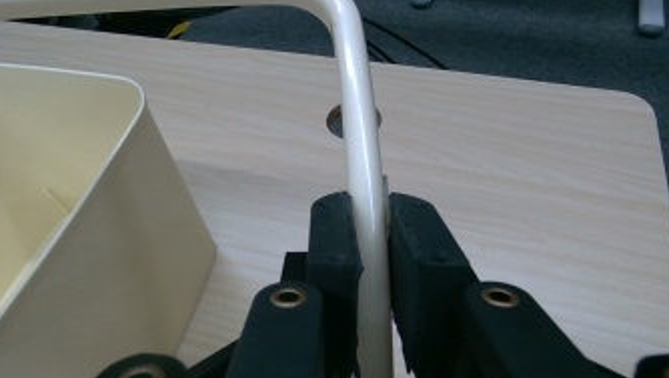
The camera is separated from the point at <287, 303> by 6.8 cm.
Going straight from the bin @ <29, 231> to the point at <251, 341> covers 34.9 cm.
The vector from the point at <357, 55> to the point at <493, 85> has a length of 32.6 cm.
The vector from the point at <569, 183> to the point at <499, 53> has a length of 123.5 cm.
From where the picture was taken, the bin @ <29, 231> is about 32.9 cm away.
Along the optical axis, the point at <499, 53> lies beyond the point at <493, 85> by 102.3 cm.
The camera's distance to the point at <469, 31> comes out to 151.9 cm.
